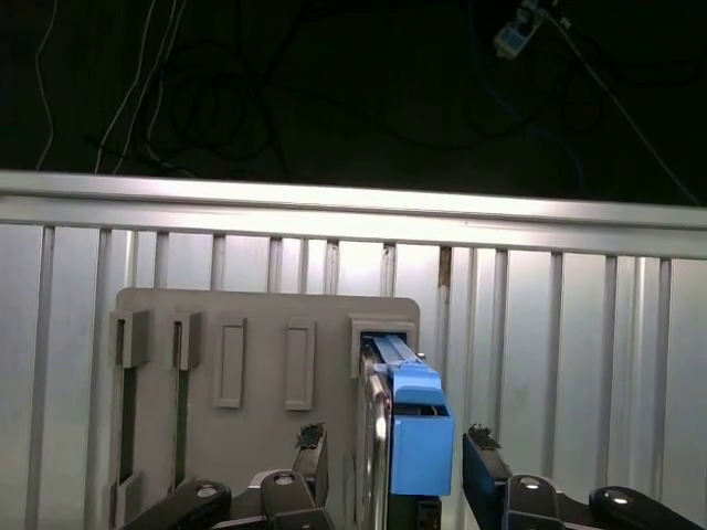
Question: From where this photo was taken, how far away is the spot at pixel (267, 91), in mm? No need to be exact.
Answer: 1128mm

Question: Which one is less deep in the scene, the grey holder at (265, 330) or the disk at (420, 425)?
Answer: the disk

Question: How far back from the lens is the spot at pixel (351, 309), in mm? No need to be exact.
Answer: 298mm

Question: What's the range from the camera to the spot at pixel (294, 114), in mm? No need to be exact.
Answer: 1127mm

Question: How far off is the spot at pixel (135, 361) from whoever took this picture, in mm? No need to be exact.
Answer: 276mm

